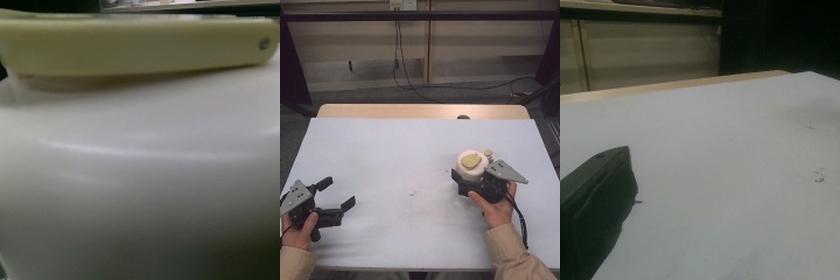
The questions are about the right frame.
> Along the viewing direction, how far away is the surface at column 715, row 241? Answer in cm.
Approximately 18.6 cm
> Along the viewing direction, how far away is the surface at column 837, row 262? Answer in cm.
Approximately 17.3 cm
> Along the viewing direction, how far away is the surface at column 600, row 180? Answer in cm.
Approximately 7.7 cm
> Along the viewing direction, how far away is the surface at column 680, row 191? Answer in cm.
Approximately 23.1 cm
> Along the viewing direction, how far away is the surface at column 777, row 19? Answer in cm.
Approximately 113.7 cm
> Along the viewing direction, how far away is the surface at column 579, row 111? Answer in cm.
Approximately 35.6 cm
